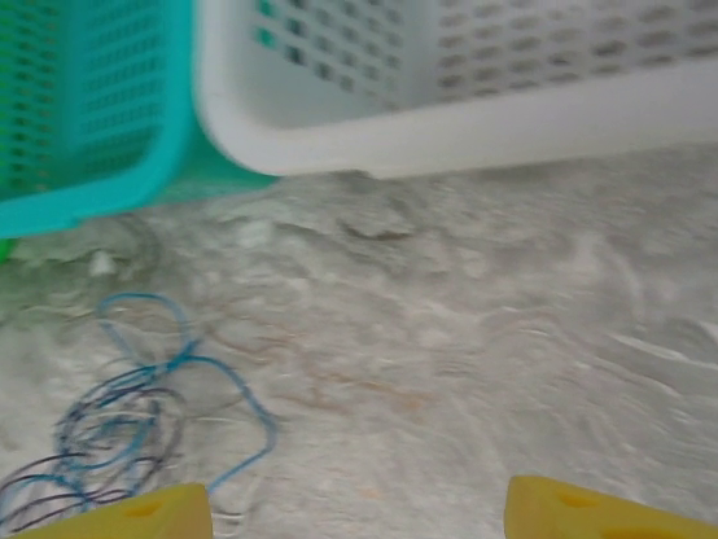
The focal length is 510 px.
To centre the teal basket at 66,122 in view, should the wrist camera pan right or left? left
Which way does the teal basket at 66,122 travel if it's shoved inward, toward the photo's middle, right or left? right
